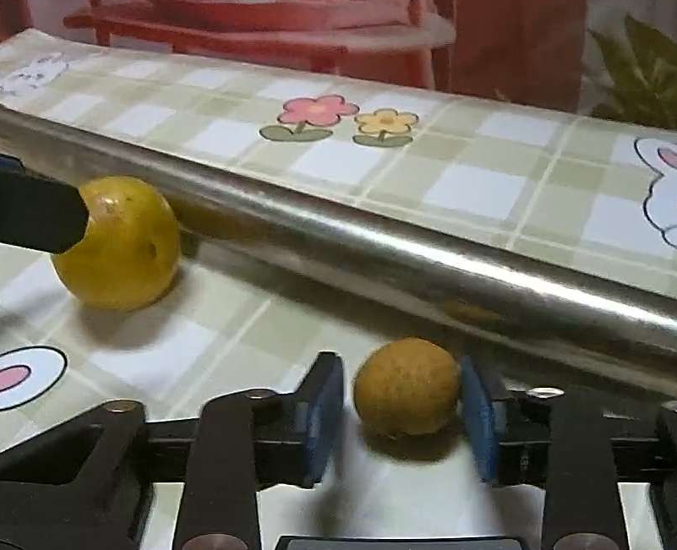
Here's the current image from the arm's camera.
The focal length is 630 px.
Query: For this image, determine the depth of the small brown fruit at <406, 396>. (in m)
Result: Roughly 0.156 m
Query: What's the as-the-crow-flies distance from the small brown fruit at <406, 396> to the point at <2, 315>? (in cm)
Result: Roughly 17.9 cm
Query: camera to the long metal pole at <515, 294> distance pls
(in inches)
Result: Roughly 7.1 in
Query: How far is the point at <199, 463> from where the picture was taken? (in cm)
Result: Roughly 8.0 cm
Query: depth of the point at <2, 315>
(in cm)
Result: Roughly 24.0 cm
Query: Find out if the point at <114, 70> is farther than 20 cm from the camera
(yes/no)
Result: Yes
